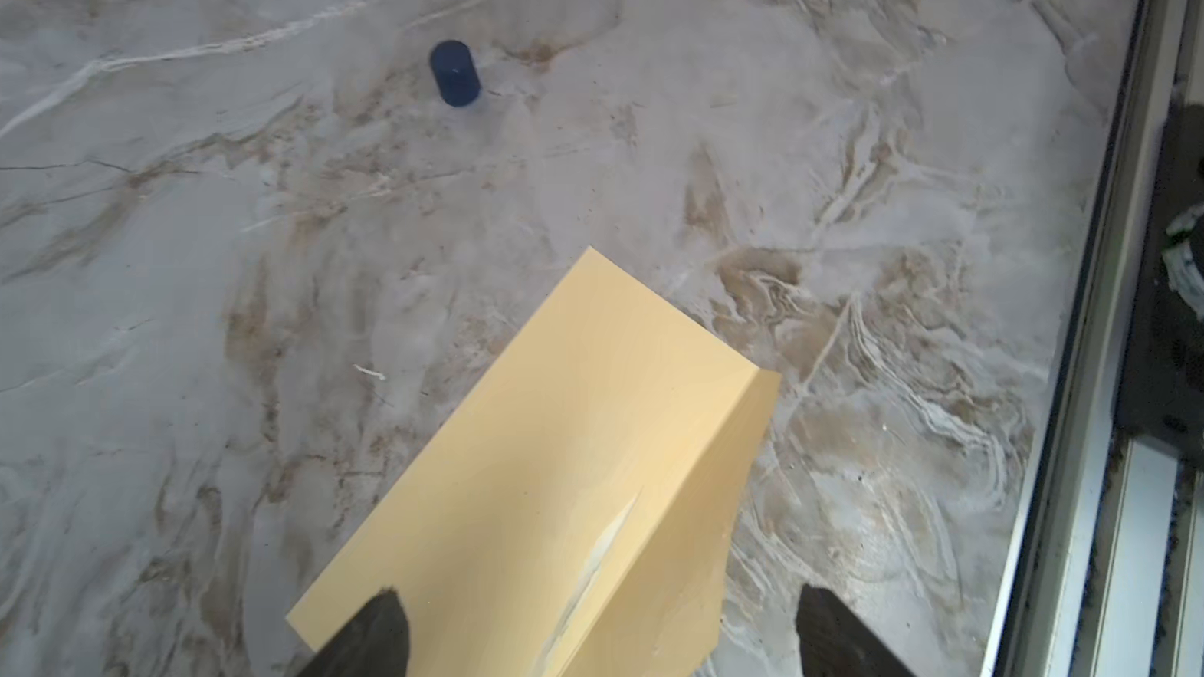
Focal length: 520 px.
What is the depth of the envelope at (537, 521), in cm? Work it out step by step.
Real size ≈ 15.5 cm
Edges: (434, 436), (704, 659)
Size in the image = sqrt((704 - 434)^2 + (659 - 436)^2) = 350 px
Depth = focal length * real size / size in the image = 520 * 15.5 / 350 = 23.0 cm
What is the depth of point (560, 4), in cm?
34.6
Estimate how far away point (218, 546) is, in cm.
24.1
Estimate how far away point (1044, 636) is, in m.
0.222
